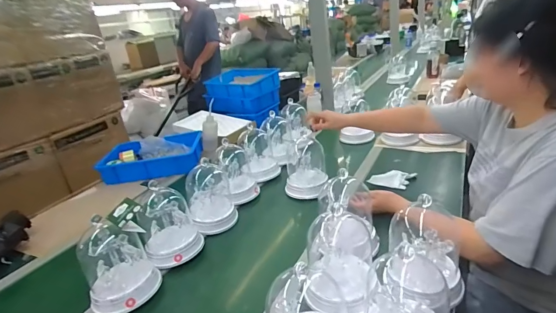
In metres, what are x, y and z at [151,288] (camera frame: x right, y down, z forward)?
(-0.284, 0.298, 0.771)

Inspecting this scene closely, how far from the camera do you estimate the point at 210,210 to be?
1027 millimetres

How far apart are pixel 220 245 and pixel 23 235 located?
0.621 meters

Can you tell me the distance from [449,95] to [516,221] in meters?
0.793

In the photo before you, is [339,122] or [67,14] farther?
[67,14]

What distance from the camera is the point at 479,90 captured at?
0.822 metres

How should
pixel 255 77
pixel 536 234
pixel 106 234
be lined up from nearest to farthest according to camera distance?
pixel 536 234 → pixel 106 234 → pixel 255 77

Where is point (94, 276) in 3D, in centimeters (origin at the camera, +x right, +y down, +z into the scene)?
(-41.7, 27.2, 77.7)

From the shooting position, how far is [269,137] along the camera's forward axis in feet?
4.580

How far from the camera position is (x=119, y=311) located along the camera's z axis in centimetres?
73.3

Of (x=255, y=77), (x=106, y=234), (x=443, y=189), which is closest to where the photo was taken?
(x=106, y=234)

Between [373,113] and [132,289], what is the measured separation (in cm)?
84.4

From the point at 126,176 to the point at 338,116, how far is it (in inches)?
35.71

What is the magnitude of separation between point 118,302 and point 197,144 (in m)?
0.874

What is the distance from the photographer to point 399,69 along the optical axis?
2519 millimetres

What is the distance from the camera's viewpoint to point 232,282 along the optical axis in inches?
38.34

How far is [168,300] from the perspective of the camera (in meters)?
0.806

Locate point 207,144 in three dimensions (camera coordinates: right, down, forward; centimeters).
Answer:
(-33.5, -5.5, 162.5)

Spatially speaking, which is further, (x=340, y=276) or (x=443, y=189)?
(x=443, y=189)

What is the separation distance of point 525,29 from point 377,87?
2060 millimetres

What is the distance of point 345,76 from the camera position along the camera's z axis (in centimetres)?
214.5

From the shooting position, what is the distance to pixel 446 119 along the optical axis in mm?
1004

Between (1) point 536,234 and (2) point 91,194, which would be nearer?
(1) point 536,234
